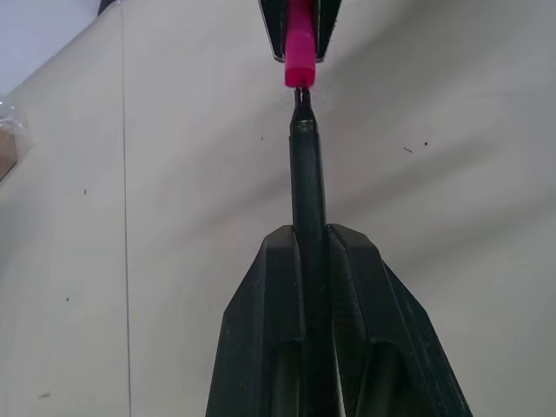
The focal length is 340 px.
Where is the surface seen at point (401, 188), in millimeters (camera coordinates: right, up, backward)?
(70, 12, -193)

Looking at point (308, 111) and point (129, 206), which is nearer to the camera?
point (308, 111)

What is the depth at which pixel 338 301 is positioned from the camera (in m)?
0.076

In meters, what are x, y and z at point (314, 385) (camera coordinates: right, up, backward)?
(0.008, -0.040, -0.076)

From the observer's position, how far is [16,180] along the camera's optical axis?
495 mm

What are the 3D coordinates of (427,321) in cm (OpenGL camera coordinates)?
(2.8, -2.1, -6.4)

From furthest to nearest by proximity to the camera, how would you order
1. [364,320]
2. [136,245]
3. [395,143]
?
[136,245]
[395,143]
[364,320]

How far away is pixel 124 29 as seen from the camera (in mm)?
498

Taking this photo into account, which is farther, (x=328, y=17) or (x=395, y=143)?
(x=395, y=143)

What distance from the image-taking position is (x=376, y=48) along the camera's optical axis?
0.774 ft

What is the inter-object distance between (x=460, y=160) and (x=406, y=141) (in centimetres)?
3.3

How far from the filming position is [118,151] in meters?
0.372

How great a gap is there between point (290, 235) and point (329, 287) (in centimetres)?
1.6

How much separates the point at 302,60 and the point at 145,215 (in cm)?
24.4

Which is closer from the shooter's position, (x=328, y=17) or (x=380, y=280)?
(x=380, y=280)

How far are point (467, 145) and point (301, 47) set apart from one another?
4.87 inches

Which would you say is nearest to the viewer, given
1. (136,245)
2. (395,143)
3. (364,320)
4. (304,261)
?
(364,320)

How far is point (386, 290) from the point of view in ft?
0.219

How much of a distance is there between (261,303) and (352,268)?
20 mm

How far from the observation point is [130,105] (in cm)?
39.7

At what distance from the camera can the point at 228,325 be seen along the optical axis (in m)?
0.065

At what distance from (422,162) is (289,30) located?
119mm

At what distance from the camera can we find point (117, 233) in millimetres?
318
